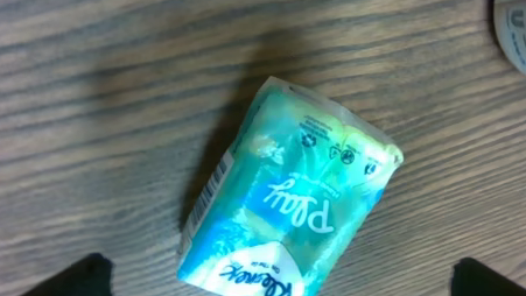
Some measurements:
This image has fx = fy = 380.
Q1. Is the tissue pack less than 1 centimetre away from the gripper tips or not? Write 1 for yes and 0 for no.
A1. 0

